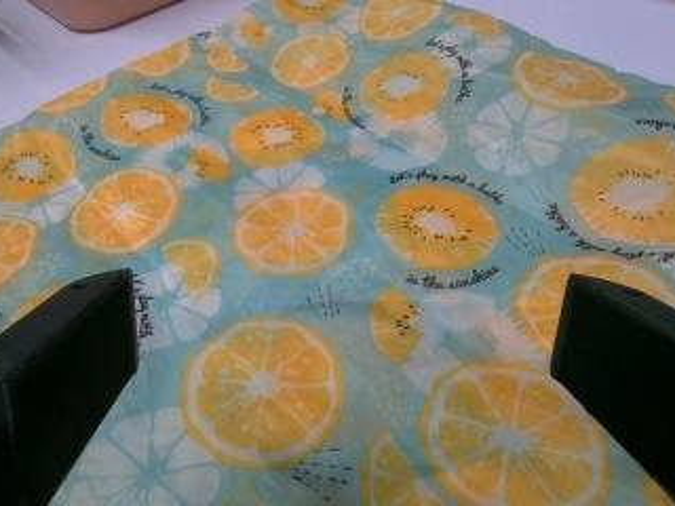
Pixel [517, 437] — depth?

14.1 centimeters.

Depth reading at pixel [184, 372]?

15.3 centimeters.

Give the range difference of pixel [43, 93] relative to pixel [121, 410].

12.4 centimeters.

